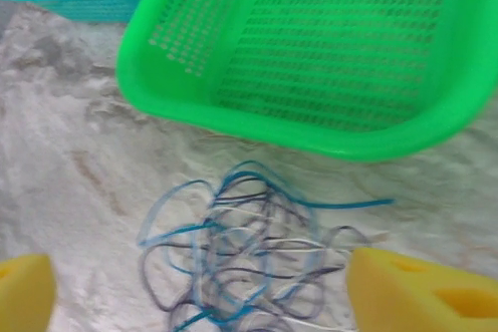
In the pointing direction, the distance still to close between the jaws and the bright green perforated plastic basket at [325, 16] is 0.291 meters.
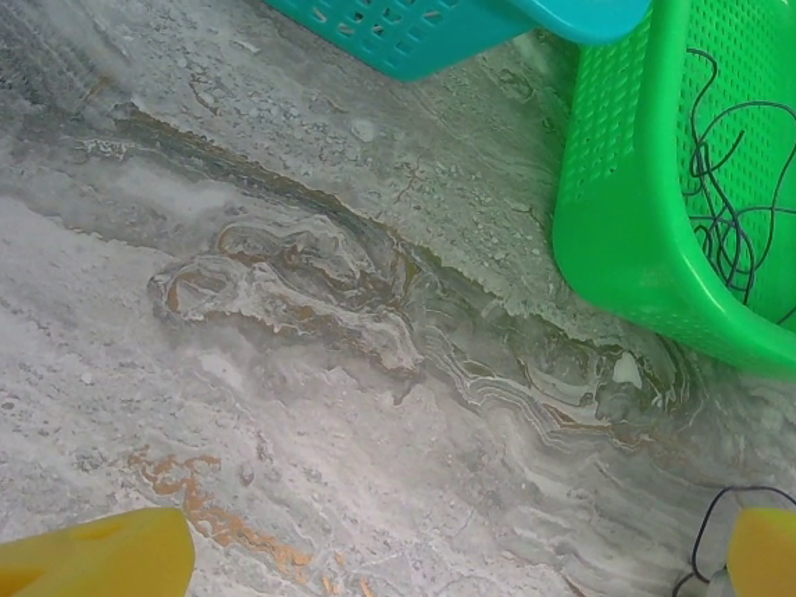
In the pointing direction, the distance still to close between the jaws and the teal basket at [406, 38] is 0.160 meters.
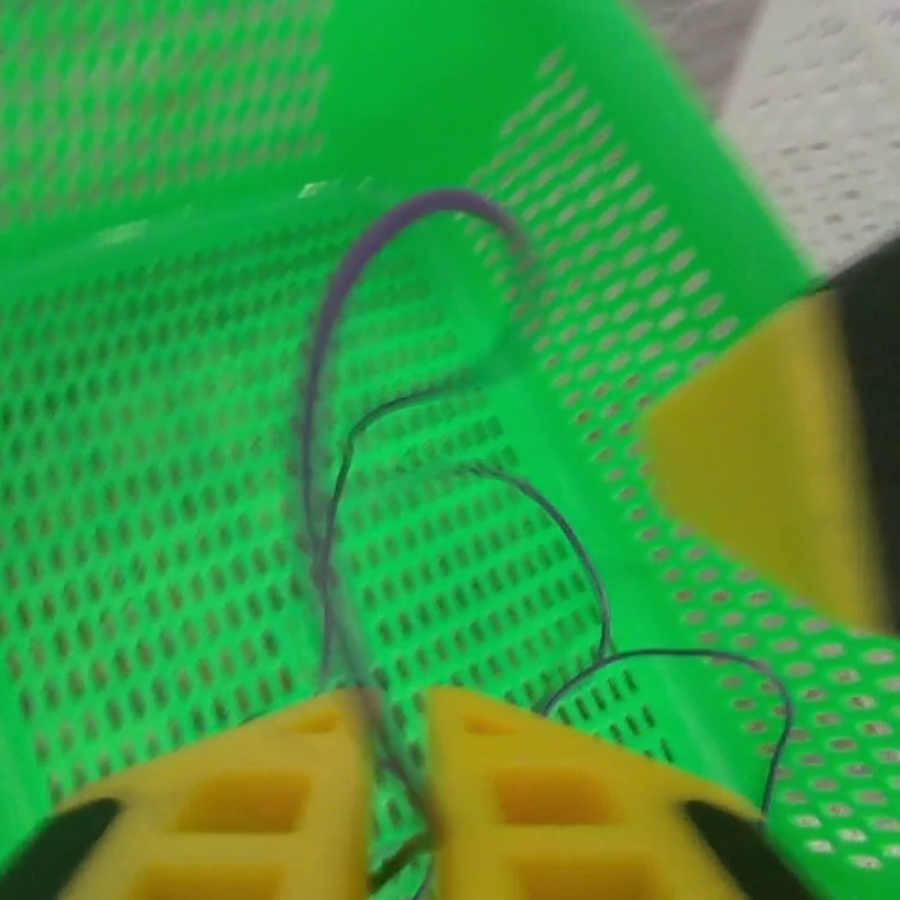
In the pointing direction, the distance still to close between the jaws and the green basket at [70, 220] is 0.179 meters.
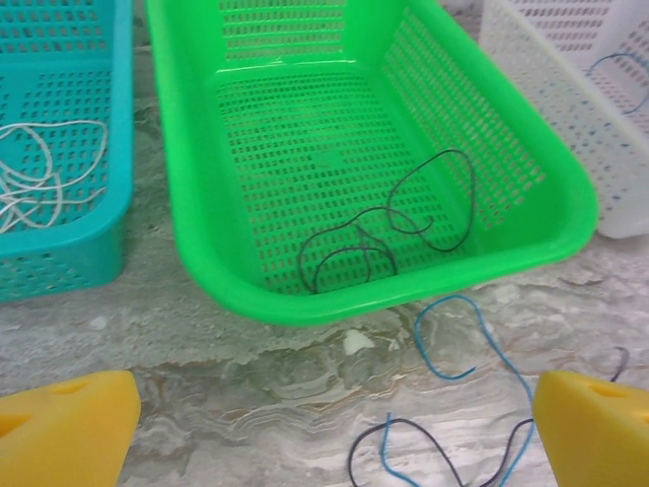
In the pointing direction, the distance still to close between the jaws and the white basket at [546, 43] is 0.320 meters.
